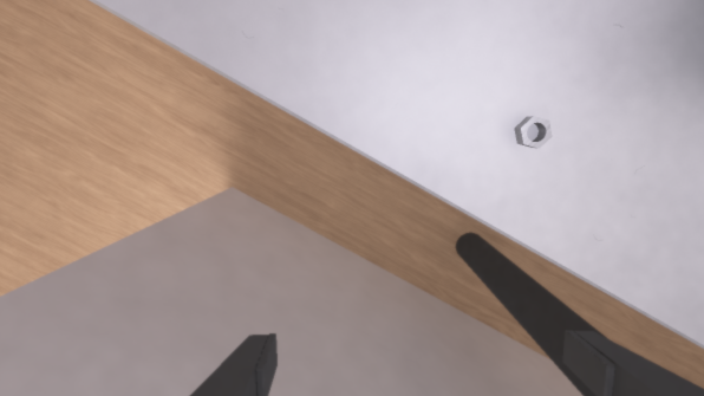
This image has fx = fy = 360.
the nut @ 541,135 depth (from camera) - 20.9 centimeters
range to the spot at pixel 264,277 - 70.3 centimeters
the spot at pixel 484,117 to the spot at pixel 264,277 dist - 58.7 centimeters
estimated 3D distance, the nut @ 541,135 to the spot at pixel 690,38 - 9.5 centimeters
